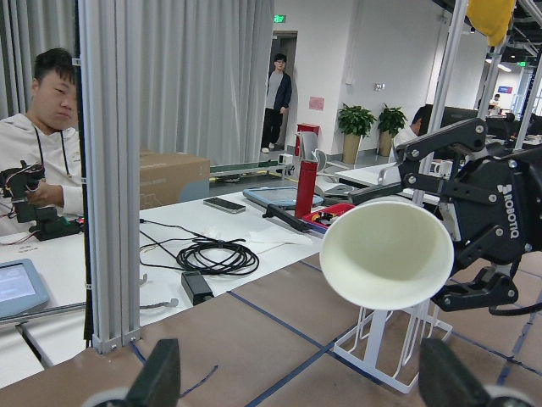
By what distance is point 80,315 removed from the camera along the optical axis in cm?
78.7

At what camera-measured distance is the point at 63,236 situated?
3.678 feet

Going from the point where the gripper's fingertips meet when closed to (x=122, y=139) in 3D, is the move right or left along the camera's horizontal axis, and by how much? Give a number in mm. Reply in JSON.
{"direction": "left", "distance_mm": 207}

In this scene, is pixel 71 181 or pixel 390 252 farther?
pixel 71 181

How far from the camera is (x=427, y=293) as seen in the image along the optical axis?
0.279 meters

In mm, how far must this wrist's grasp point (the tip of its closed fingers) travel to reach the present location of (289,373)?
481

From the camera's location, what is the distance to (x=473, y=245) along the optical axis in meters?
0.306

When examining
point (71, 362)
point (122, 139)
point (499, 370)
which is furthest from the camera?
point (499, 370)

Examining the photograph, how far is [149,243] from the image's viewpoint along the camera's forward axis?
1141 millimetres

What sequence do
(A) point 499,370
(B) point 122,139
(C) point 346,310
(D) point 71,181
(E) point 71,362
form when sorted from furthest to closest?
(D) point 71,181
(C) point 346,310
(A) point 499,370
(E) point 71,362
(B) point 122,139

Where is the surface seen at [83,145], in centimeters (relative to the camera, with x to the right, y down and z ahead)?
(-24.1, -7.6, 49.9)

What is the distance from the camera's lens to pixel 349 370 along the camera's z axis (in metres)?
0.621

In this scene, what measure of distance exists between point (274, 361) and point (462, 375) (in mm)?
543

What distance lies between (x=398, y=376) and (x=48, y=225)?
98.9 centimetres

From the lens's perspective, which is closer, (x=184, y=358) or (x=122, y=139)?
(x=122, y=139)

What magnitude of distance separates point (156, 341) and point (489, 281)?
0.500 meters

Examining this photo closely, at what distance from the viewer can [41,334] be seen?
723 mm

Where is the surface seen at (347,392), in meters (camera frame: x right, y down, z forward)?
(0.109, 0.274, 0.575)

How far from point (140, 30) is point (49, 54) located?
1.070 meters

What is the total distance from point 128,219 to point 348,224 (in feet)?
1.150

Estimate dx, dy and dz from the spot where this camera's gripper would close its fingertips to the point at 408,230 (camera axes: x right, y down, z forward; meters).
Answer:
(0.092, -0.038, 0.143)

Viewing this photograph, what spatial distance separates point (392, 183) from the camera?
12.34 inches

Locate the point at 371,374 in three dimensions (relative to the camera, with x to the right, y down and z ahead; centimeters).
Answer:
(15.3, 26.4, 61.3)

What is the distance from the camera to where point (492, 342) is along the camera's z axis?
73.9cm

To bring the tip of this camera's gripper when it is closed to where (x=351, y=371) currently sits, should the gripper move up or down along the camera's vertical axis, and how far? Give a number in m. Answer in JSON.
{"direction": "down", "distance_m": 0.204}

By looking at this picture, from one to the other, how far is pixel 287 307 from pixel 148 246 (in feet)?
1.732

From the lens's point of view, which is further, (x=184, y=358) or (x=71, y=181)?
(x=71, y=181)
